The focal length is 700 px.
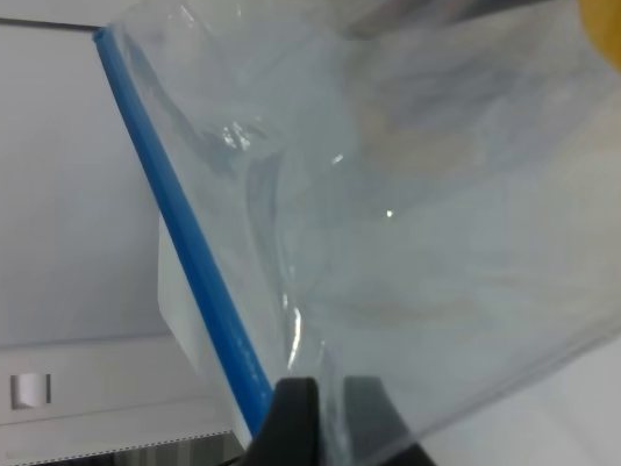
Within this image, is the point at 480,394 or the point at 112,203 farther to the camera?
the point at 112,203

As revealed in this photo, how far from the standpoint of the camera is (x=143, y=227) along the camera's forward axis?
0.887 meters

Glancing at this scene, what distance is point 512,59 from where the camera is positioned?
0.322m

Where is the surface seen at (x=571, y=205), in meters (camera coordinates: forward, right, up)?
(0.298, 0.110, 0.012)

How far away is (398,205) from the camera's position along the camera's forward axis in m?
0.360

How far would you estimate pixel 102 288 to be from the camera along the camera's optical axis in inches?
35.87

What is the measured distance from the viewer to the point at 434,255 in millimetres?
342

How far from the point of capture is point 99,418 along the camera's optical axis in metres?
1.037

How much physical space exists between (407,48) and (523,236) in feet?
0.383

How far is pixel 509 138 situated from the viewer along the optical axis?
32.3 centimetres

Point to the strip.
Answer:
(184,245)

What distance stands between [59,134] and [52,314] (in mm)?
259

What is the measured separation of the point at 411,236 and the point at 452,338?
0.184 ft

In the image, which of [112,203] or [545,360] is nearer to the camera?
[545,360]

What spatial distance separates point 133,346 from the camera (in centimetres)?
98.3

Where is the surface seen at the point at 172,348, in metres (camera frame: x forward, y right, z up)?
(1.007, -0.199, -0.166)

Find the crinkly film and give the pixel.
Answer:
(434,234)

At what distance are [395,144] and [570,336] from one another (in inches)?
5.08
